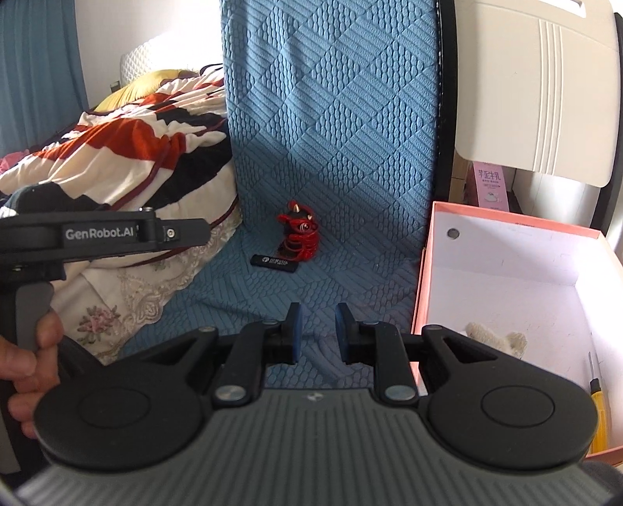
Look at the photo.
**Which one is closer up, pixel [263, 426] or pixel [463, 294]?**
pixel [263, 426]

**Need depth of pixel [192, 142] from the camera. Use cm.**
about 47.9 centimetres

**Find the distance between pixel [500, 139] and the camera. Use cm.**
about 33.0 centimetres

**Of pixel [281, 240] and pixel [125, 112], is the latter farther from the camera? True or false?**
true

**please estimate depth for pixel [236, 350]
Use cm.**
about 7.3 centimetres

